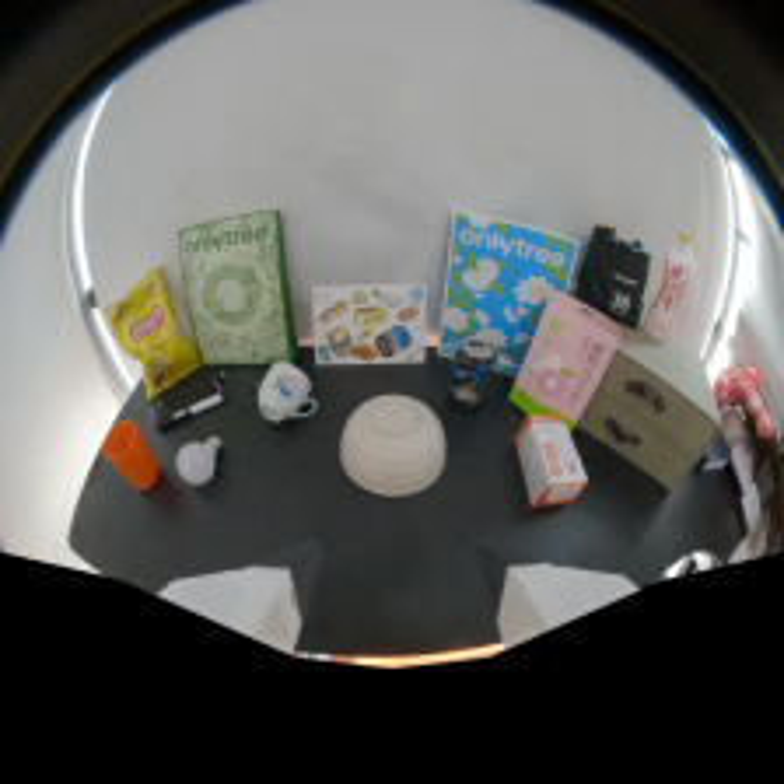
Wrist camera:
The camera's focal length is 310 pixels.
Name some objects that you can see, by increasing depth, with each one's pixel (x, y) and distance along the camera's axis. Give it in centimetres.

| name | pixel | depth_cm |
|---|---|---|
| white light bulb | [197, 463] | 32.8 |
| orange and white box | [554, 470] | 32.9 |
| white bowl | [390, 446] | 35.1 |
| pink package | [568, 355] | 40.9 |
| white mug | [285, 386] | 41.8 |
| yellow chip bag | [145, 323] | 42.8 |
| black can | [470, 365] | 42.9 |
| blue floral box | [502, 274] | 44.7 |
| green box | [236, 285] | 45.8 |

